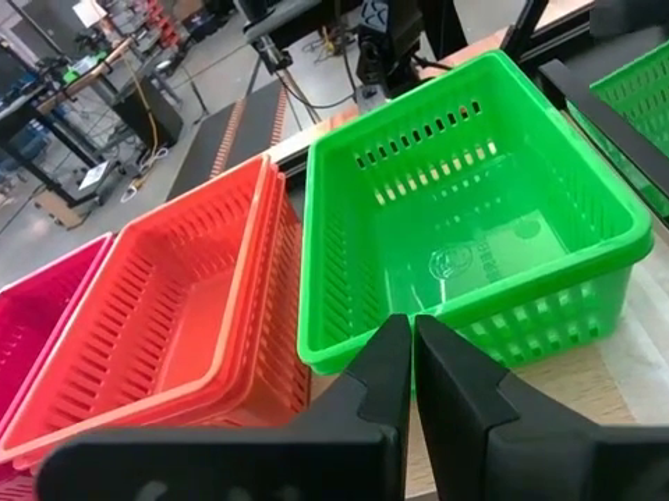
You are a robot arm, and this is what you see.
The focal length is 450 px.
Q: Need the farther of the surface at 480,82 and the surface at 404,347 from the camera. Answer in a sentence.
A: Looking at the surface at 480,82 and the surface at 404,347, the one further back is the surface at 480,82.
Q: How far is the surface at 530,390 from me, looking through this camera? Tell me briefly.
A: The depth at the surface at 530,390 is 0.065 metres.
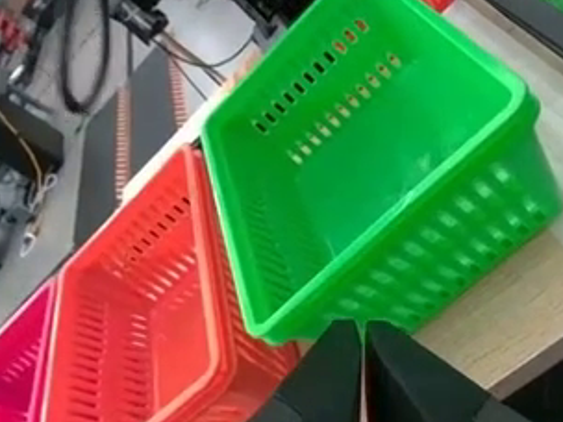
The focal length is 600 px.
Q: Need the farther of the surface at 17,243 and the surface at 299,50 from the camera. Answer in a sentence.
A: Looking at the surface at 17,243 and the surface at 299,50, the one further back is the surface at 17,243.
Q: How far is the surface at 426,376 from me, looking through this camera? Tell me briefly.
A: The depth at the surface at 426,376 is 0.078 metres.
